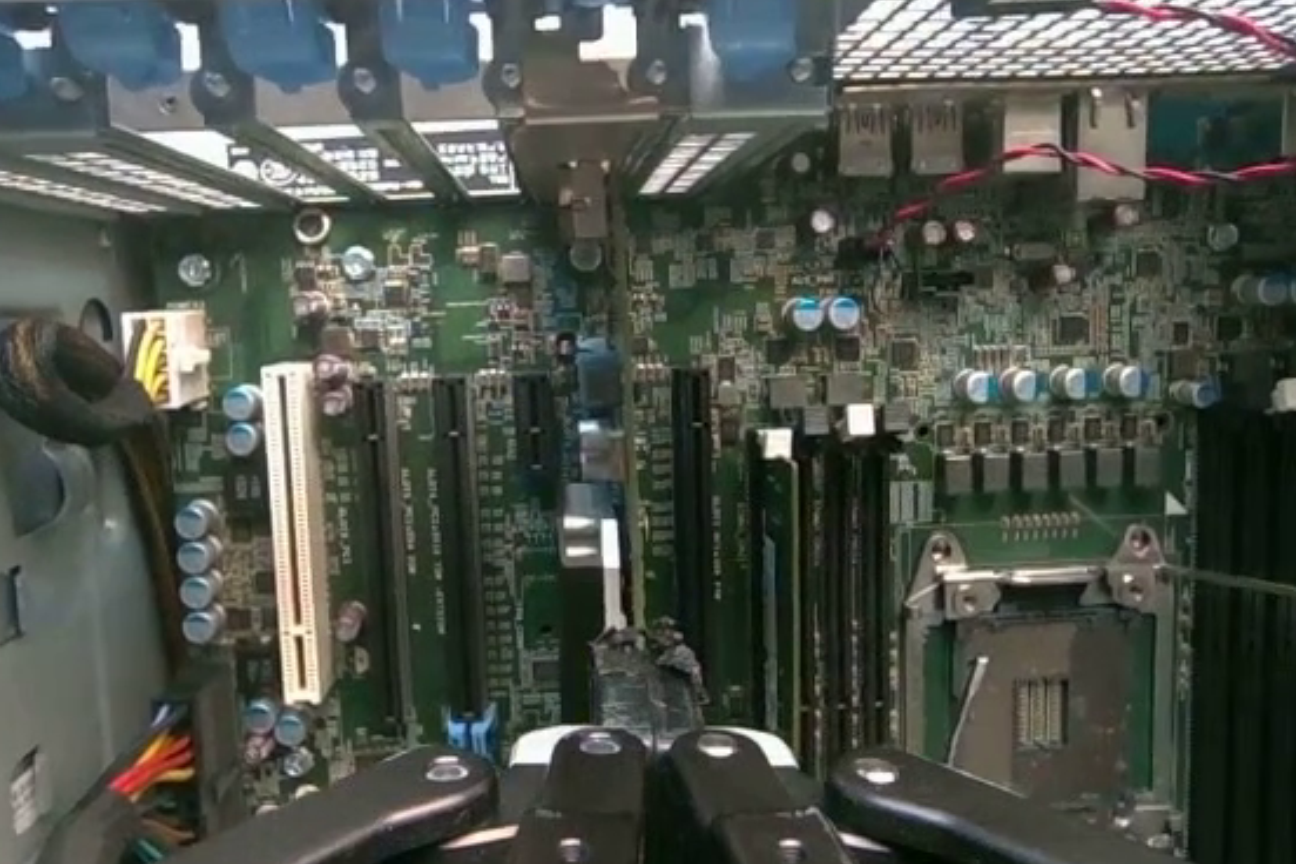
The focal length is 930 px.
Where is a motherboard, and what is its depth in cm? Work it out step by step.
Pixel: (883, 473)
Edges: (174, 444), (1195, 489)
Apparent size = √((1195 - 174)² + (489 - 444)²) = 1022 px
Physical size ≈ 27.4 cm
Distance = focal length · physical size / apparent size = 930 · 27.4 / 1022 = 24.9 cm
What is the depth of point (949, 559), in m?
0.249
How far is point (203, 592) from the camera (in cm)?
23.4
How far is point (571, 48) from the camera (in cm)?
12.8
